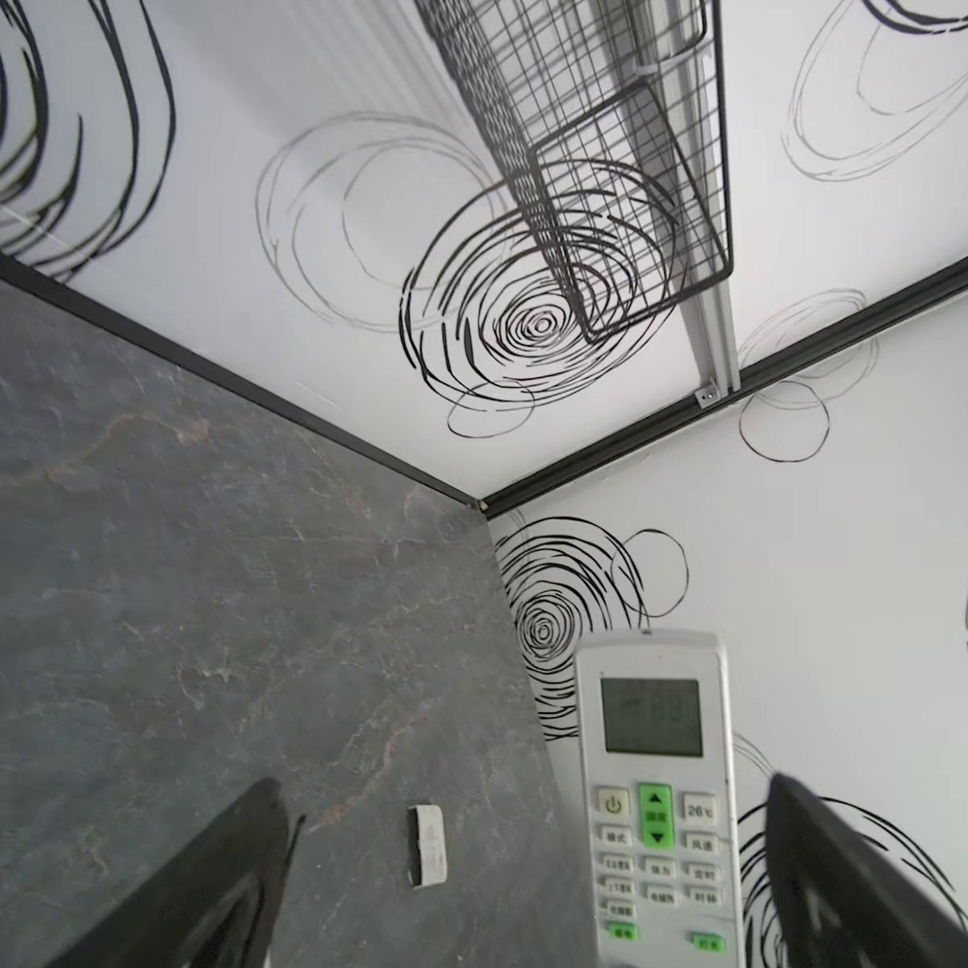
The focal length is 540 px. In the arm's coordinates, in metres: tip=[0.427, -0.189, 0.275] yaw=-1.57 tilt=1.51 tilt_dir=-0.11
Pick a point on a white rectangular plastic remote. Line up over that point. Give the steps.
White rectangular plastic remote: pixel (656, 731)
Going straight down, the gripper lands: left of the image
Error right in the image ≈ 0.093 m
Error up in the image ≈ 0.067 m
Image right, in the arm's axes = (cos(yaw), sin(yaw)) = (cos(-1.57), sin(-1.57)) = (0.001, -1.000)
Image up, in the arm's axes = (-sin(yaw), cos(yaw)) = (1.000, 0.001)
Move = error right × image right + error up × image up = 0.093 × (0.001, -1.000) + 0.067 × (1.000, 0.001) = (0.067, -0.093) m
Goal = tip + move = (0.427, -0.189) + (0.067, -0.093) = (0.494, -0.282) m
Distance to move = √(0.067² + (-0.093)²) = 0.115 m
Lined up before the move (within 0.02 m)? 0.115 ≥ 0.02, so no
